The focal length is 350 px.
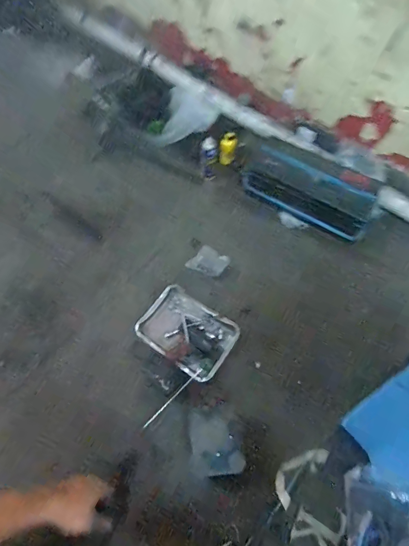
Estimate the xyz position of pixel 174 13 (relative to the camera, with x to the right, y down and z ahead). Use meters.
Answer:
(-0.139, -1.194, 1.597)

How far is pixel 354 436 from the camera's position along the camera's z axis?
88.2 centimetres

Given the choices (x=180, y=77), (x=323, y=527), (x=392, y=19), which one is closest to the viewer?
(x=323, y=527)

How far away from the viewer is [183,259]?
1.43 m

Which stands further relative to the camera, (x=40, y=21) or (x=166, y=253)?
(x=40, y=21)

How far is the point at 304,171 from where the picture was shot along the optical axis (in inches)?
57.82

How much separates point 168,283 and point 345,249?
0.71 metres

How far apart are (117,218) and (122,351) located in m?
0.55

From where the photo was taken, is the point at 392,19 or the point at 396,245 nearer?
the point at 392,19

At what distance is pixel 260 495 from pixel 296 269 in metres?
0.83

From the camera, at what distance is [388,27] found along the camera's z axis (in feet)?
3.92

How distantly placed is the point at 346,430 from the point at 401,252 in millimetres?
931

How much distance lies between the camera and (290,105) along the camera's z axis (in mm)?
1538

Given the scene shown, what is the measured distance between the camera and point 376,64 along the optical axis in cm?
128.0

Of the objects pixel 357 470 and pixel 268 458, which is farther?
pixel 268 458

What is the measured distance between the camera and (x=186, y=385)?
120.8 centimetres

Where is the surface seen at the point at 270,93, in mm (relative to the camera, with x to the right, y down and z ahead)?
(298, -813, 1572)

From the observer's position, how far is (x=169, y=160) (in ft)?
5.32

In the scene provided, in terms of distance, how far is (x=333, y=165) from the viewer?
1440 mm

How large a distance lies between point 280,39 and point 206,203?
73.1cm

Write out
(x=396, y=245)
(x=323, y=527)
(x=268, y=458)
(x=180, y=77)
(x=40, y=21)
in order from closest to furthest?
(x=323, y=527), (x=268, y=458), (x=396, y=245), (x=180, y=77), (x=40, y=21)

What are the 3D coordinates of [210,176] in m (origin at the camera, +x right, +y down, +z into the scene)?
(0.026, -0.432, 1.556)

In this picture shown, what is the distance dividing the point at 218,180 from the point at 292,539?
1.28 m
